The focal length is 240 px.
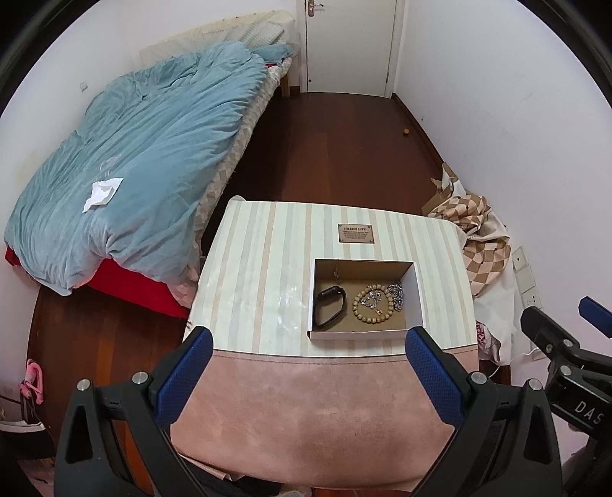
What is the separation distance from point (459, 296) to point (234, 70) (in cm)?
134.9

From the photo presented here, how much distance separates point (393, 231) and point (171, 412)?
50.9 cm

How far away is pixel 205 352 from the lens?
0.099 meters

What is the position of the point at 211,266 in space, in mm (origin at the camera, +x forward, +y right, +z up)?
(456, -199, -15)

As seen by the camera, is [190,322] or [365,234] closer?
[190,322]

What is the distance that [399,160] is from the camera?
133.4 centimetres

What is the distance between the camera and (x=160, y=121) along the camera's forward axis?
0.579m

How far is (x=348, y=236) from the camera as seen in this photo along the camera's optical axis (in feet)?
1.604

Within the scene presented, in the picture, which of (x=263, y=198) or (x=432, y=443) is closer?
(x=432, y=443)

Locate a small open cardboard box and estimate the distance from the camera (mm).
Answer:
(417, 294), 352 mm

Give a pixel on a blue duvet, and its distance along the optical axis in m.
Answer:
[152,153], 0.430 m

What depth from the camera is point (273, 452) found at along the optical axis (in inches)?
11.12

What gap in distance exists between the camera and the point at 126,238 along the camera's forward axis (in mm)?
360

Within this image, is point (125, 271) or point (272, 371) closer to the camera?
point (272, 371)

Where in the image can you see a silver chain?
(397, 293)

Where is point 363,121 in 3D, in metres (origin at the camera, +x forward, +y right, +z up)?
(1.592, 0.445, 1.091)

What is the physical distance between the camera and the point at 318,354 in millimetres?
371

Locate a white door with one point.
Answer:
[350,42]

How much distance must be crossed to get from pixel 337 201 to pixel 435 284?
0.802m

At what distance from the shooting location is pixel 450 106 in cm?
100.1

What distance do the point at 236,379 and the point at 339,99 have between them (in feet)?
7.576

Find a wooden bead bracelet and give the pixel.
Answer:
(373, 306)

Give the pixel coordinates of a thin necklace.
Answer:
(336,270)
